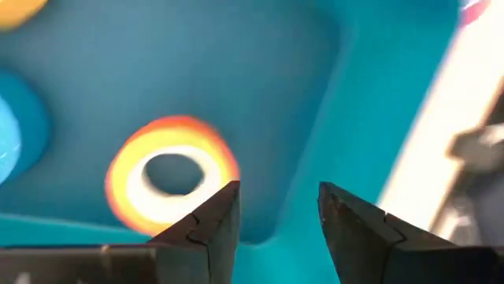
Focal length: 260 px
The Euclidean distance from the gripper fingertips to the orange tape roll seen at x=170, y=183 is 8 centimetres.
